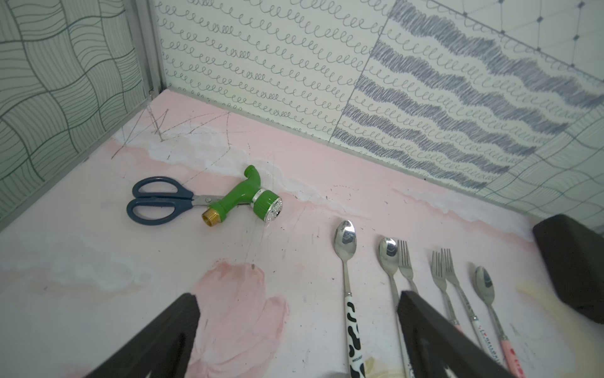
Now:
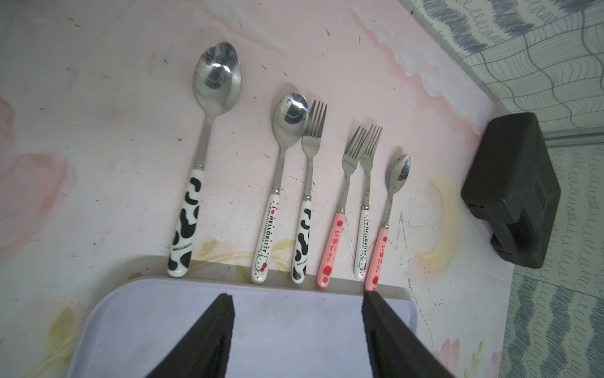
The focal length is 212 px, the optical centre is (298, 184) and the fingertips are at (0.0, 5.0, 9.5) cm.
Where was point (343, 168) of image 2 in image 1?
[437, 286]
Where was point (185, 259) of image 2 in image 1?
[362, 370]
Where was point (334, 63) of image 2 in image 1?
[397, 217]
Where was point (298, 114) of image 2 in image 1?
[394, 248]
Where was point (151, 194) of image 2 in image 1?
[326, 318]
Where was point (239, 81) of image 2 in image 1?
[355, 237]
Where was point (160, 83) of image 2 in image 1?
[318, 247]
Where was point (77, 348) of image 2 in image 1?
out of view
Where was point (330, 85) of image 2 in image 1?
[401, 229]
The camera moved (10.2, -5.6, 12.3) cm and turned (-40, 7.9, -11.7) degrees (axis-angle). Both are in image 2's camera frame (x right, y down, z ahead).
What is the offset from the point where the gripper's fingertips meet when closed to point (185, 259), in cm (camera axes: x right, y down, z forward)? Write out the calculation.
In image 1: (362, 370)
Lens distortion: small
With the camera's turn undone = (362, 370) rotated by (40, -7.9, 11.7) degrees = (303, 192)
Parallax in x = 303 - 185 = 118 px
Pixels from centre = 303 - 298 = 5 px
Depth = (focal length × move right - pixels from centre × move ahead) / parallax = (212 × 10.2 - 5 × 12.3) / 118 = (2162.4 - 61.5) / 118 = 2100.9 / 118 = 17.8 cm
Right of the camera ≈ -9.5 cm
Down from the camera ≈ 5.9 cm
From the fingertips = (right, down, depth) - fingertips = (-9.5, 5.9, 17.8) - (0.0, 5.0, 9.5) = (-9.5, 0.9, 8.3) cm
If I closed now, would that point be between the fingertips? no
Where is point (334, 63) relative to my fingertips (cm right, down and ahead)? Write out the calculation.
In image 1: (397, 217)
Lens distortion: small
With the camera's turn undone = (397, 217) rotated by (40, -7.9, 11.7) degrees = (379, 79)
Parallax in x = 379 - 334 = 45 px
Pixels from centre = 379 - 298 = 81 px
Depth = (focal length × move right - pixels from centre × move ahead) / parallax = (212 × 10.2 - 81 × 12.3) / 45 = (2162.4 - 996.3) / 45 = 1166.1 / 45 = 25.9 cm
Right of the camera ≈ 4.4 cm
Down from the camera ≈ -13.9 cm
From the fingertips = (right, down, depth) - fingertips = (4.4, -13.9, 25.9) - (0.0, 5.0, 9.5) = (4.4, -18.9, 16.4) cm
If I closed now, would that point be between the fingertips? no
